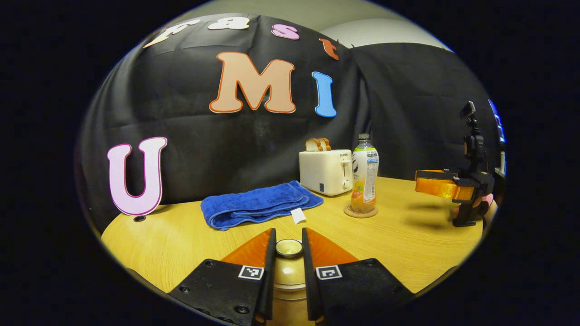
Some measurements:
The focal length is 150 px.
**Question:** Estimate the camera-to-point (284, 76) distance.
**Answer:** 53.6 cm.

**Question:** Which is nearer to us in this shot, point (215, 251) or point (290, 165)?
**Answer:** Point (215, 251).

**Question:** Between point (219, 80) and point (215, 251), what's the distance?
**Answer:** 61.1 cm.

